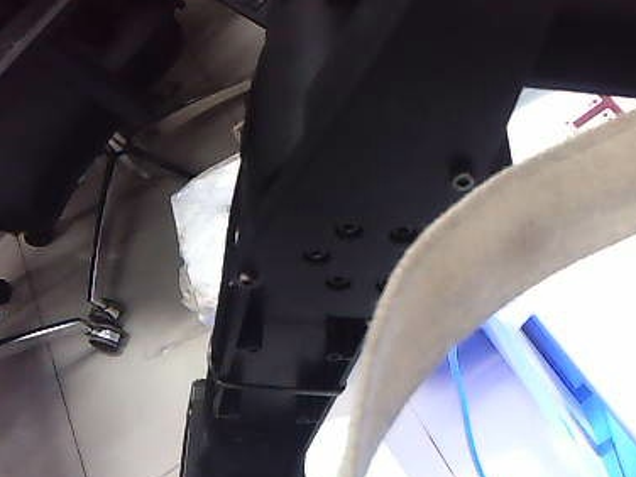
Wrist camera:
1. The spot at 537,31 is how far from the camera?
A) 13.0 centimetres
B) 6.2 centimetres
A
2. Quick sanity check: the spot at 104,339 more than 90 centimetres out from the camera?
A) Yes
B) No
A
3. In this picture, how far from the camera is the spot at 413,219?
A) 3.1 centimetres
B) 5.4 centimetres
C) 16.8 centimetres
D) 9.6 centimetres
C
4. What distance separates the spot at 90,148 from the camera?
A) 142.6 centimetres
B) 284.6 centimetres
A
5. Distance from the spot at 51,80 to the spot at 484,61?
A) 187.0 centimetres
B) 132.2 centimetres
B
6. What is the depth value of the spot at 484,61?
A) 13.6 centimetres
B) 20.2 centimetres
A
